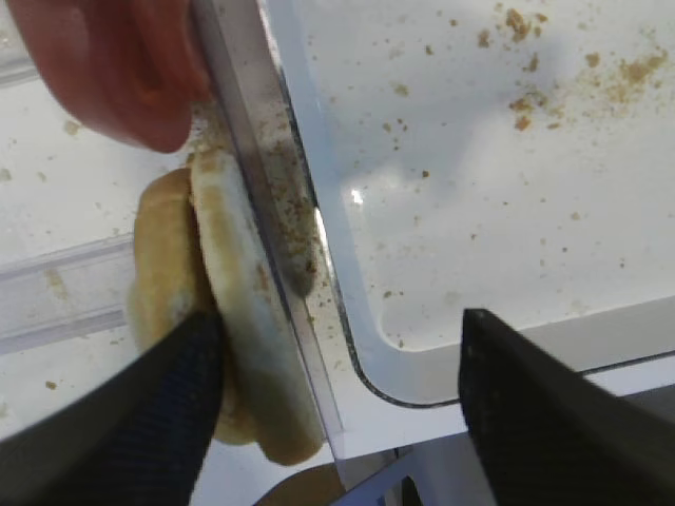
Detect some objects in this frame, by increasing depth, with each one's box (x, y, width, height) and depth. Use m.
- bread slice: [191, 149, 133, 316]; 0.122 m
- bread slice: [128, 169, 126, 275]; 0.125 m
- red tomato: [7, 0, 202, 152]; 0.130 m
- white tray: [0, 1, 37, 86]; 0.184 m
- white tray: [267, 0, 408, 406]; 0.201 m
- white tray: [0, 79, 187, 358]; 0.201 m

